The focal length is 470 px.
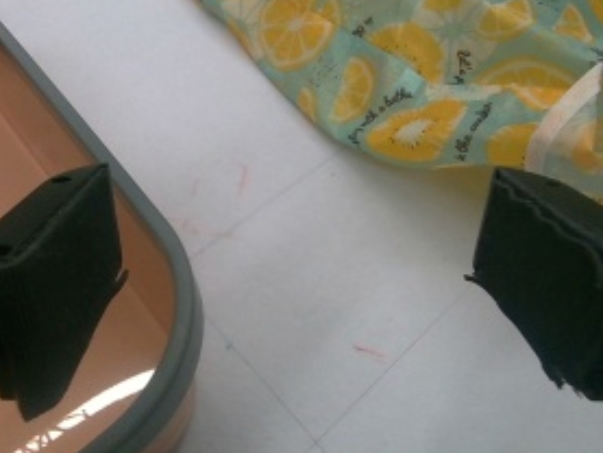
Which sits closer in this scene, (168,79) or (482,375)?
(482,375)

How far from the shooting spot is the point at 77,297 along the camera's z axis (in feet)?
0.268

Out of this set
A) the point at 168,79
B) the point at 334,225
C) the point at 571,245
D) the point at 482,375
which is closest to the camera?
the point at 571,245

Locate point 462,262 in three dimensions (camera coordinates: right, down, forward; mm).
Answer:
(74, 17, 224)

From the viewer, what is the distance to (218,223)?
22.2 centimetres

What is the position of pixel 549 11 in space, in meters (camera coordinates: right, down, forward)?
(0.107, -0.093, 0.214)

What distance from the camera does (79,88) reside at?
0.260 m

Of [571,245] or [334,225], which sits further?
[334,225]

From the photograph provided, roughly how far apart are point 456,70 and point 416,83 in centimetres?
1.8

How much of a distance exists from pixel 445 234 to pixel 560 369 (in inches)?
5.96

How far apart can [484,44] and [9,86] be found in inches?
7.78

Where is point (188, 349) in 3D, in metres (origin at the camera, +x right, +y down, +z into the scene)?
(-0.025, 0.027, 0.102)

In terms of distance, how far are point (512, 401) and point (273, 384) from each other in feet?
0.313

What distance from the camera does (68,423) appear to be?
16.8 cm

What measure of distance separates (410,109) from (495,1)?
5.7cm

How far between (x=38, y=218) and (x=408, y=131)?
0.174 metres

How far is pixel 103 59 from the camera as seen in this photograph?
27.4 centimetres

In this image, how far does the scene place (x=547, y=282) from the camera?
0.085 m

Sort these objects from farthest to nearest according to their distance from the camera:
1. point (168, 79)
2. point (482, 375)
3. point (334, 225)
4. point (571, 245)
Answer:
point (168, 79), point (334, 225), point (482, 375), point (571, 245)

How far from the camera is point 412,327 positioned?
0.204m

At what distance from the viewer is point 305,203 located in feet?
0.765

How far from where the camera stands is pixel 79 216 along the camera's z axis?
0.082 meters

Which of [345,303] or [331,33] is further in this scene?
[331,33]
